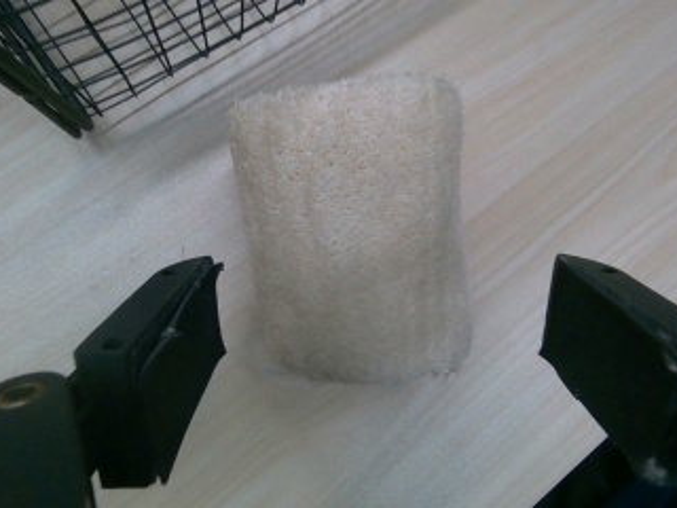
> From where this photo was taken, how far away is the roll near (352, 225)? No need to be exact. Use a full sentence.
The roll near (352, 225) appears at a camera distance of 11 cm.
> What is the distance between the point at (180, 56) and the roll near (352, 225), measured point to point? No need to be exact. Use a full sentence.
The direct distance between the point at (180, 56) and the roll near (352, 225) works out to 10 cm.
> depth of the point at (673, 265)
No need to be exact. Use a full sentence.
The point at (673, 265) lies at roughly 20 cm from the camera.
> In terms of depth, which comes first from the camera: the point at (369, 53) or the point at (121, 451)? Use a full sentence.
When the point at (369, 53) and the point at (121, 451) are compared by distance to the camera, the closer is the point at (121, 451).
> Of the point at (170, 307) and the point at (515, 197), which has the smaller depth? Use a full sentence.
From the camera's viewpoint, the closer of the point at (170, 307) and the point at (515, 197) is the point at (170, 307).
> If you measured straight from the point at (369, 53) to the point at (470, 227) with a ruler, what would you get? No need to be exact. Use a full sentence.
Taking depth into account, the point at (369, 53) and the point at (470, 227) are 8 cm apart.
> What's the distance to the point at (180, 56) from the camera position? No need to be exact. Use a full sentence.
Measured from the camera, the point at (180, 56) is 16 cm away.
